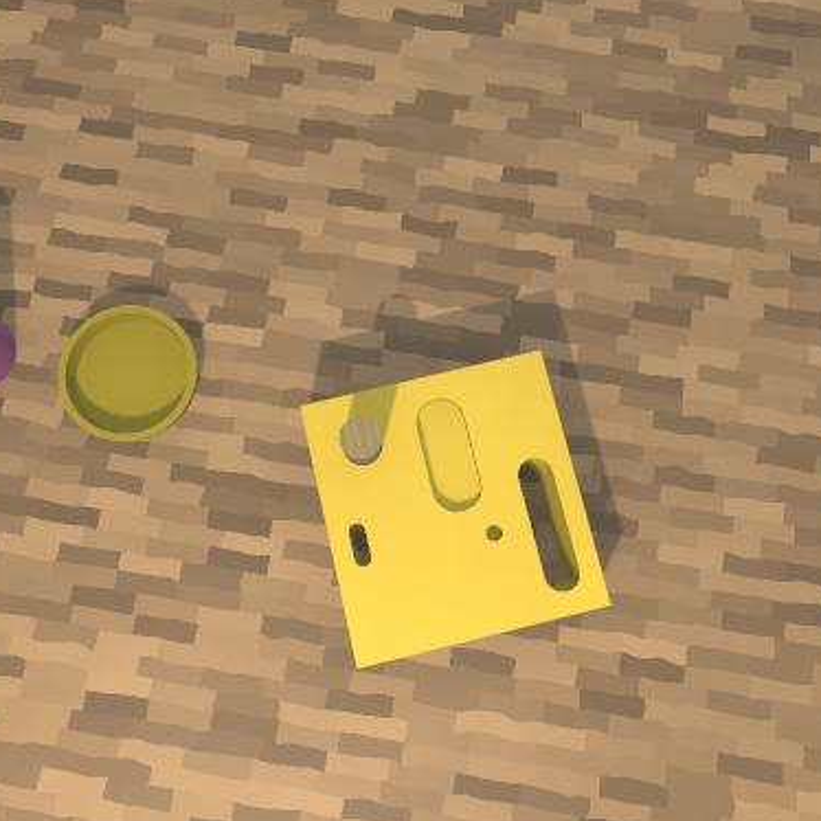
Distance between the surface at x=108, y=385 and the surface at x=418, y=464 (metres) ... 0.150 meters
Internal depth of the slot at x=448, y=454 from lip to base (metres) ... 0.005 meters
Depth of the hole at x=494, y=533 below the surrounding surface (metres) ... 0.009 meters
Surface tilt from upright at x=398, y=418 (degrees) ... 90 degrees
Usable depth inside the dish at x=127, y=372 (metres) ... 0.011 meters
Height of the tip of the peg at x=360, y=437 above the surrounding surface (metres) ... 0.030 meters
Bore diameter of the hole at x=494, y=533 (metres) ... 0.007 meters
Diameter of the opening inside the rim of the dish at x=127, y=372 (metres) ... 0.056 meters
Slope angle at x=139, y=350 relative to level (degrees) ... 0 degrees
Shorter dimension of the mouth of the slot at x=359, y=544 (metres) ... 0.007 meters
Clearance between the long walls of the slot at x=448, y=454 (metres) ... 0.021 meters
